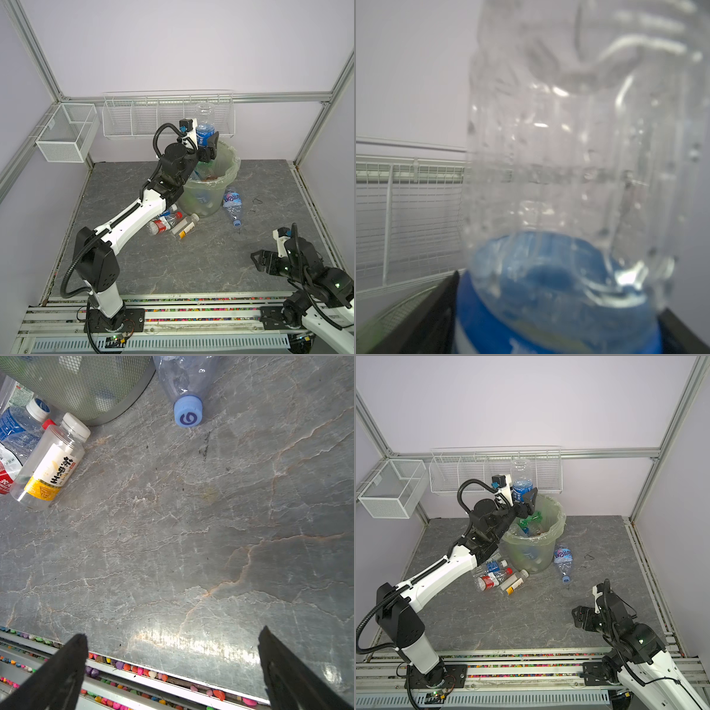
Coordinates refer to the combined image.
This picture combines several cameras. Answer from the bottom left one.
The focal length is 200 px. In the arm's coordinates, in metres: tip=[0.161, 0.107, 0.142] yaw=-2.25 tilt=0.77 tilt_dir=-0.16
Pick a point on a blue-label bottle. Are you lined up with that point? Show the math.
Blue-label bottle: at (15, 426)
Spot straight below the gripper: (225, 602)
Offset right in the image ≈ -0.328 m
Offset up in the image ≈ 0.260 m
Image right, in the arm's axes = (cos(yaw), sin(yaw)) = (cos(-2.25), sin(-2.25)) = (-0.628, -0.778)
Image up, in the arm's axes = (-sin(yaw), cos(yaw)) = (0.778, -0.628)
Move = offset right · image right + offset up · image up = -0.328 · (-0.628, -0.778) + 0.260 · (0.778, -0.628) = (0.408, 0.092) m
Goal = tip + move = (0.161, 0.107) + (0.408, 0.092) = (0.569, 0.199) m
Length of the move = √(0.408² + 0.092²) = 0.418 m
Lined up (within 0.02 m)? 0.418 ≥ 0.02, so no
